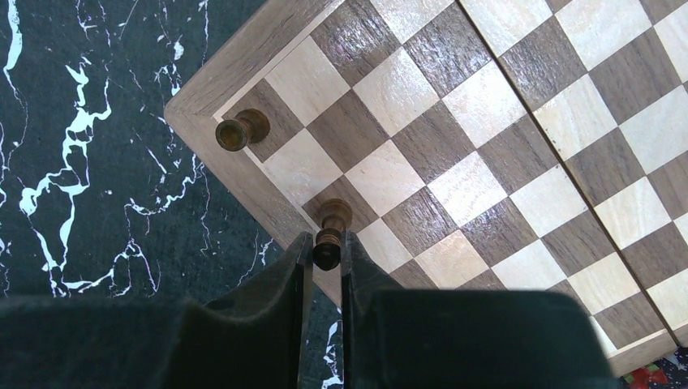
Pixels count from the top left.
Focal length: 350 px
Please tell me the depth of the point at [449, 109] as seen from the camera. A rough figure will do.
Roughly 7 inches.
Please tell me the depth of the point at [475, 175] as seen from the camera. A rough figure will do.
Roughly 7 inches.
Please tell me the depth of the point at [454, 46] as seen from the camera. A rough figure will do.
Roughly 6 inches.
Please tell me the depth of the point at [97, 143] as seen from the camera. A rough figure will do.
Roughly 8 inches.
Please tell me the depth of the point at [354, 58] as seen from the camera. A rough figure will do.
Roughly 6 inches.
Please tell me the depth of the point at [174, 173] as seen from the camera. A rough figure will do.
Roughly 8 inches.
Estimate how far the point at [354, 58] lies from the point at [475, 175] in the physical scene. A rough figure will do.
Roughly 3 inches.
